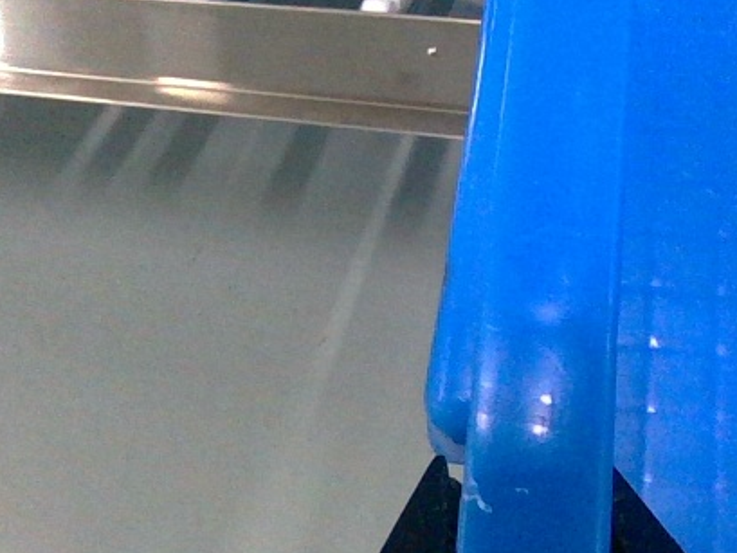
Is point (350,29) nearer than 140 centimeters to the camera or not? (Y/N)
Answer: Y
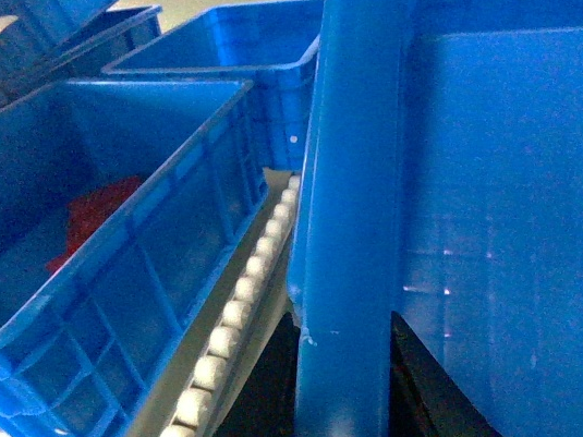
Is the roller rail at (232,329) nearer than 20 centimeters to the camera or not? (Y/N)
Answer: N
